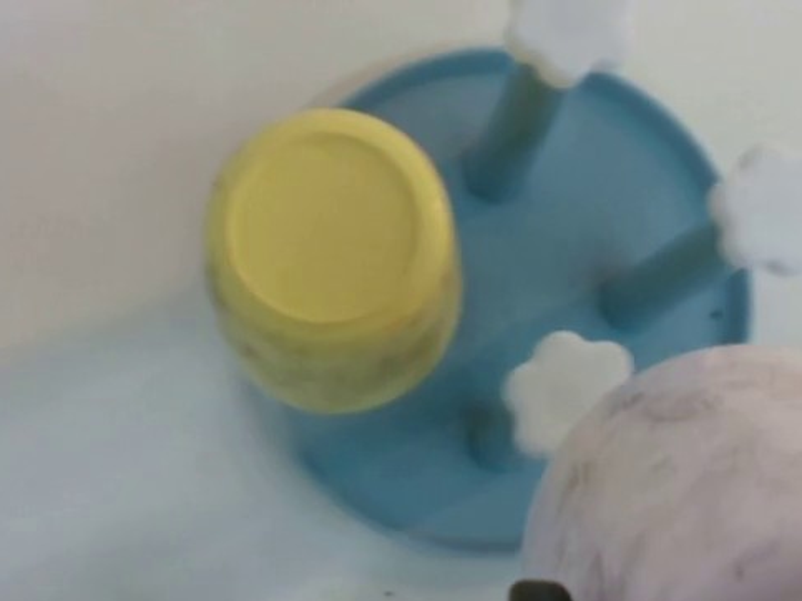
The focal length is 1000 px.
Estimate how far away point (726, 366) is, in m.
0.143
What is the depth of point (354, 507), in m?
0.369
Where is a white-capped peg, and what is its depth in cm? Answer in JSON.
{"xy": [568, 386], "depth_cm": 23.0}
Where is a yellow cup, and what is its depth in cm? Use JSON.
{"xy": [332, 251], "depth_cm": 22.2}
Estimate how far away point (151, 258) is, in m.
0.381
